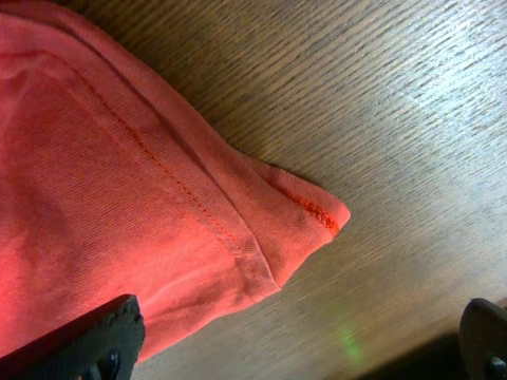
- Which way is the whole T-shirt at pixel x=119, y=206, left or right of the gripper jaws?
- left
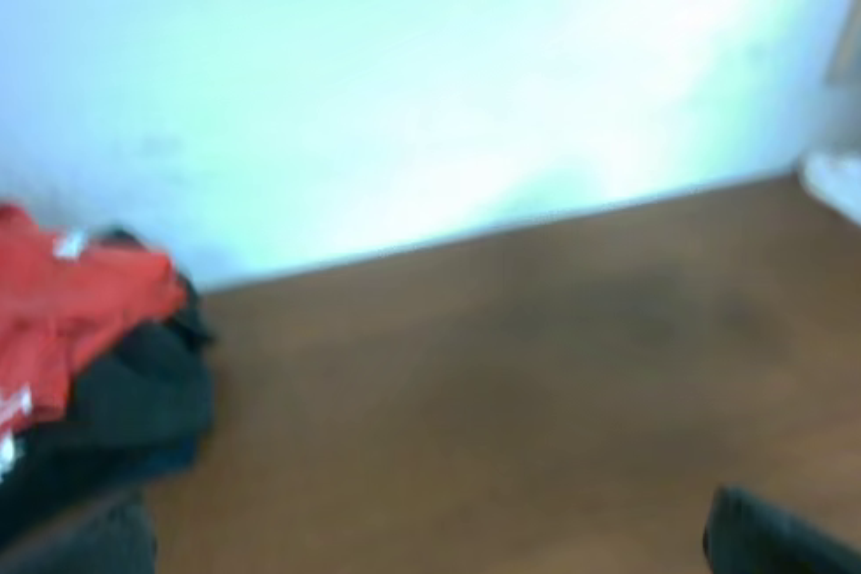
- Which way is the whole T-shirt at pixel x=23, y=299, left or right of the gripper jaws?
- left
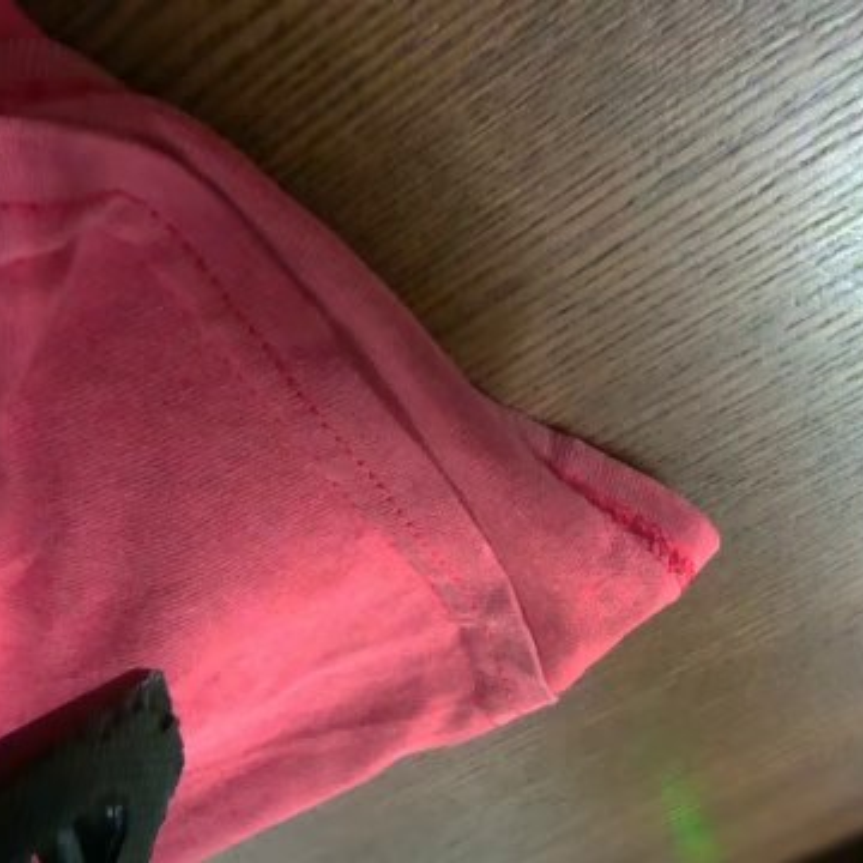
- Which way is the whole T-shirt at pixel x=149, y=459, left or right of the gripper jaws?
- left
